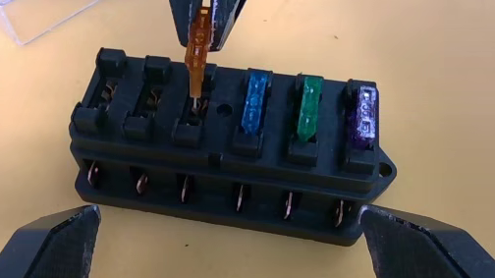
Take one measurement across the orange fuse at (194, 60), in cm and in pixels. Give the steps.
Physical size ≈ 2.5 cm
Edges: (189, 95), (204, 6)
Size in pixels = √((204 − 189)² + (95 − 6)²) = 90 px
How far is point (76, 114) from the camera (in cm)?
11.6
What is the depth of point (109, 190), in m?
0.133
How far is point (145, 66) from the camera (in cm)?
12.3
